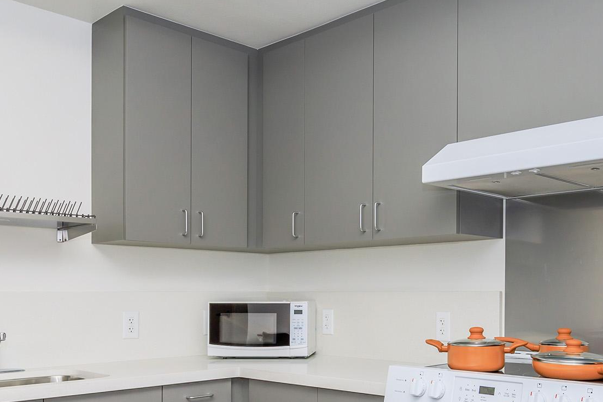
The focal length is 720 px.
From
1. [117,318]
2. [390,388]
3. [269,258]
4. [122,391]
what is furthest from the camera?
[269,258]

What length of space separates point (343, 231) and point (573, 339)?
116cm

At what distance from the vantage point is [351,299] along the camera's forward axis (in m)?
3.38

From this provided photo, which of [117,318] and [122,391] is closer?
[122,391]

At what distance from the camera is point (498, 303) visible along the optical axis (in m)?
2.74

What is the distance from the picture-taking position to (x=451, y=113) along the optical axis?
2.68 m

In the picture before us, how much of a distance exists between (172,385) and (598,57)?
1.94 m

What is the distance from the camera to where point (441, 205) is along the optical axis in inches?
105

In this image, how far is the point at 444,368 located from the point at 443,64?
1.17 m

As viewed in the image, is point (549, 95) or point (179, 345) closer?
point (549, 95)

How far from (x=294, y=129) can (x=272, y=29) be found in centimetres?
45

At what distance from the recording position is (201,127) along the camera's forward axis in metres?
3.39

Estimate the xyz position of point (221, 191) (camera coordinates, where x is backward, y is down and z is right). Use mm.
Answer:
(-3410, -34, -357)

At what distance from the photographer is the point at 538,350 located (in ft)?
7.07

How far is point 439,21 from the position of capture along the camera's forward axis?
2.78 metres

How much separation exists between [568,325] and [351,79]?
136cm

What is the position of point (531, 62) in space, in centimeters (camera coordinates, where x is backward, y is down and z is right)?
(-243, -47, 78)

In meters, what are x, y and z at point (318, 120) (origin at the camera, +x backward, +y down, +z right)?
(-3.25, -0.35, 0.09)

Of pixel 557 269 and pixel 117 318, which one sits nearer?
pixel 557 269

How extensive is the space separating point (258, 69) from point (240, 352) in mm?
1377

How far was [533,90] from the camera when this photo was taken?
2.41m

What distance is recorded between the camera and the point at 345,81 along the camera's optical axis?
10.3 ft

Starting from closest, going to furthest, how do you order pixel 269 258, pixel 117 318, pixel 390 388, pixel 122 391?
pixel 390 388 → pixel 122 391 → pixel 117 318 → pixel 269 258
